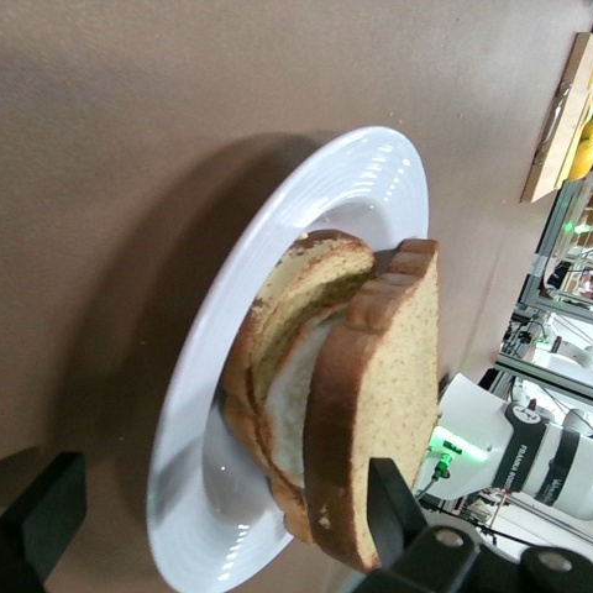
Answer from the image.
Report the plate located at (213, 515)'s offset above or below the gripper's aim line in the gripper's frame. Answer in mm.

down: 29 millimetres

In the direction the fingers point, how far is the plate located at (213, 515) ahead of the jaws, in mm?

about 31 millimetres

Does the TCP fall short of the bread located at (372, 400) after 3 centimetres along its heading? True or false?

false

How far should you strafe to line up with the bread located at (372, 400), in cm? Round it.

right: 5 centimetres

